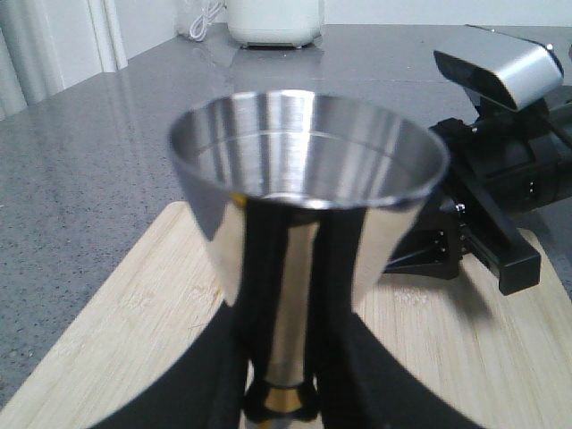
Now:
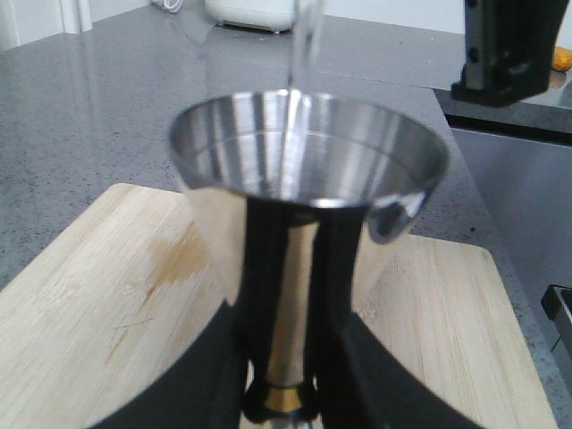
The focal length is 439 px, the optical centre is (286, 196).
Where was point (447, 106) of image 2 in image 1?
[475, 98]
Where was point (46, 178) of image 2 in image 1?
[108, 204]
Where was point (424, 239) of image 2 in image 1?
hidden
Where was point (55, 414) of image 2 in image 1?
hidden
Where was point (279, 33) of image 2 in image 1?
[301, 48]
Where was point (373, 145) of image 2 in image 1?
moved
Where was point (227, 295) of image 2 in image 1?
on the gripper
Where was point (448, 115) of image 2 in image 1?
[477, 106]
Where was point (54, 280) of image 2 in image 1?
[131, 290]
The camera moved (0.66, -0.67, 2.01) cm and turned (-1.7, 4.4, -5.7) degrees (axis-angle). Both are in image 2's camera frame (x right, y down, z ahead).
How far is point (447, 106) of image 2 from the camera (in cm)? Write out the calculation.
Match in image 1: (475, 98)
Lens distortion: small
With the camera's turn undone = (475, 98) rotated by (1.7, -4.4, 5.7) degrees = (446, 105)
Parallax in x = 446 - 447 = -1 px, too small to triangulate
Depth by eye ≈ 73.1 cm
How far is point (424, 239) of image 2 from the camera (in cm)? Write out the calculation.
Match in image 1: hidden, so can't triangulate
Depth by eye ≈ 31.2 cm
